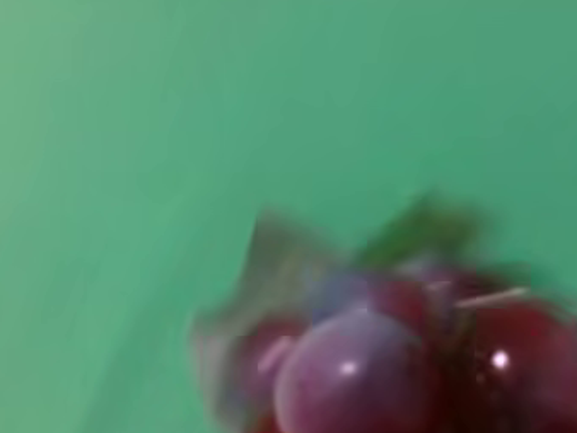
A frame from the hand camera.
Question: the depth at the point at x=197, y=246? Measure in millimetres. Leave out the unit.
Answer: 296

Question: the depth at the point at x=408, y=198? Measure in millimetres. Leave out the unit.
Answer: 296

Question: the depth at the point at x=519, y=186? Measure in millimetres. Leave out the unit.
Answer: 295

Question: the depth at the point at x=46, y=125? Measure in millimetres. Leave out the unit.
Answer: 310

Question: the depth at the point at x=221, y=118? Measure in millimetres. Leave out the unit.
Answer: 307

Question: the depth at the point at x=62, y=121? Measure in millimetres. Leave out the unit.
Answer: 310

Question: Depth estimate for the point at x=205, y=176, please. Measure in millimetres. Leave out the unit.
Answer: 302

